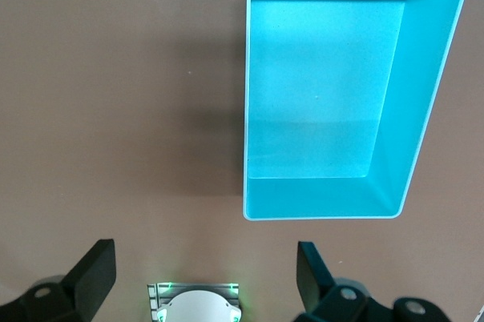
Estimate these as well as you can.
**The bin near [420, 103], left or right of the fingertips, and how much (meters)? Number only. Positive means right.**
+0.267

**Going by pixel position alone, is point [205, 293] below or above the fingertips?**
below

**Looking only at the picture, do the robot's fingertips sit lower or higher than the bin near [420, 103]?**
lower

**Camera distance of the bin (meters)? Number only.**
0.409

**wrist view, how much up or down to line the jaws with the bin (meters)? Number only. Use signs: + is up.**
+0.075

